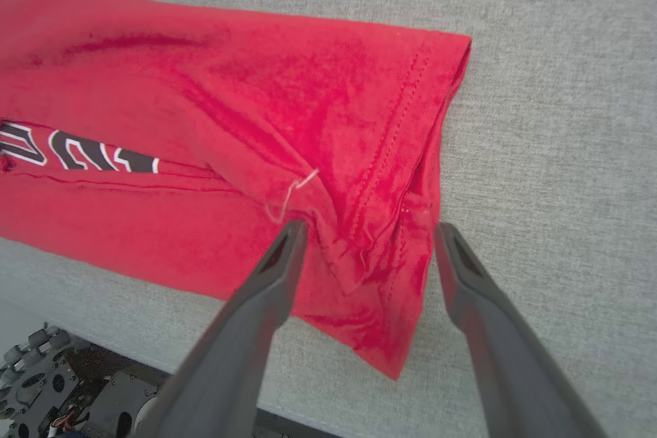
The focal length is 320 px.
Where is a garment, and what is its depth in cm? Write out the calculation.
Position in the image: (142, 114)
Edges: (153, 282), (204, 8)
Size in the image = √((204 − 153)² + (282 − 8)²) = 279 px
Real size ≈ 13.8 cm
Depth = focal length × real size ÷ size in the image = 320 × 13.8 ÷ 279 = 15.8 cm
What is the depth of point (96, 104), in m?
0.165
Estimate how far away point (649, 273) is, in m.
0.120
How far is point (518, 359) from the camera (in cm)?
6.2
